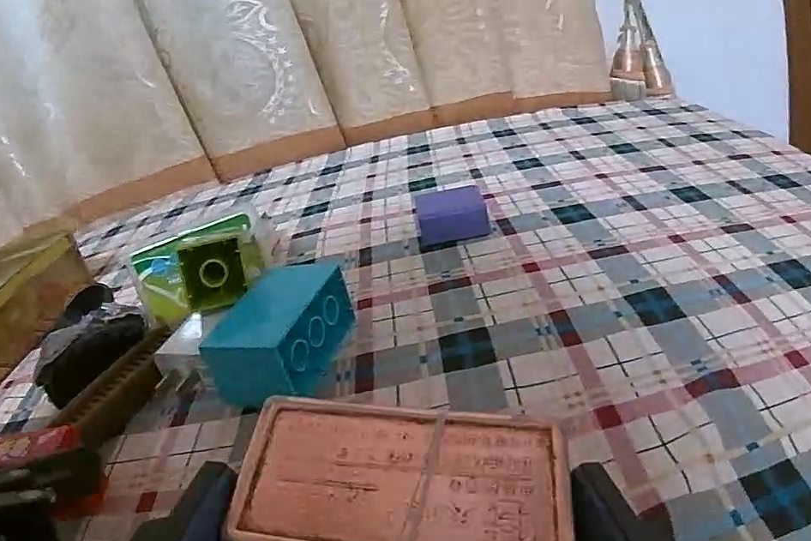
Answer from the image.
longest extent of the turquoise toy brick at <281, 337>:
74 millimetres.
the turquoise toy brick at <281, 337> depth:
191 millimetres.
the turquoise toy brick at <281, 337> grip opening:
48 millimetres.
